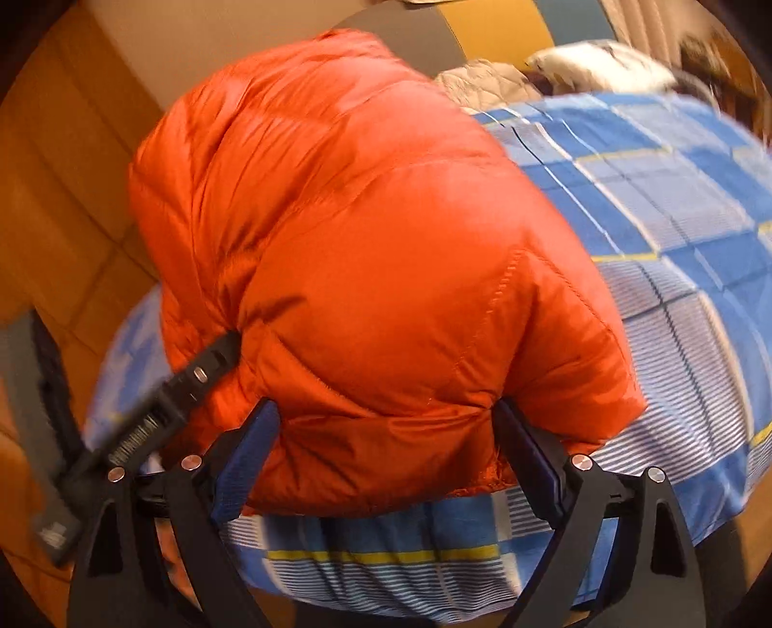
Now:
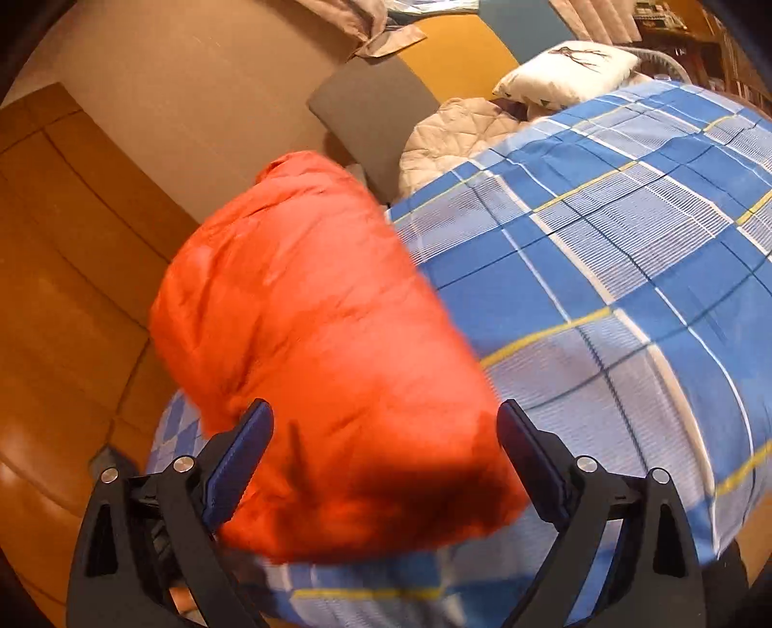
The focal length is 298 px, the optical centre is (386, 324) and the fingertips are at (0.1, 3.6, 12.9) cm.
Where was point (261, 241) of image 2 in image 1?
[326, 78]
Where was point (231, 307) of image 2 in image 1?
[268, 138]
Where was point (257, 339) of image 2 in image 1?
[302, 175]
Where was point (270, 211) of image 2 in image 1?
[333, 61]
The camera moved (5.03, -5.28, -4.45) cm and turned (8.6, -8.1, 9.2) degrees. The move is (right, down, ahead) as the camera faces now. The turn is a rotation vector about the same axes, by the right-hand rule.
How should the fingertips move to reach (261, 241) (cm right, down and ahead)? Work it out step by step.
Same point in image 1: (326, 78)
Lens distortion: too large to triangulate
Depth ≈ 18.7 cm
Right of the camera ≈ -8.6 cm
Down from the camera ≈ -5.7 cm
Offset = (right, down, depth) − fingertips = (-8.6, -5.7, 18.7) − (0.1, 3.6, 12.9) = (-8.7, -9.3, 5.8) cm
Would the fingertips close on that exact spot? no
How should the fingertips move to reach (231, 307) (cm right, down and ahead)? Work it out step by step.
Same point in image 1: (268, 138)
Lens distortion: too large to triangulate
Depth ≈ 18.0 cm
Right of the camera ≈ -10.3 cm
Down from the camera ≈ -1.1 cm
Offset = (right, down, depth) − fingertips = (-10.3, -1.1, 18.0) − (0.1, 3.6, 12.9) = (-10.4, -4.7, 5.1) cm
Would the fingertips close on that exact spot? no
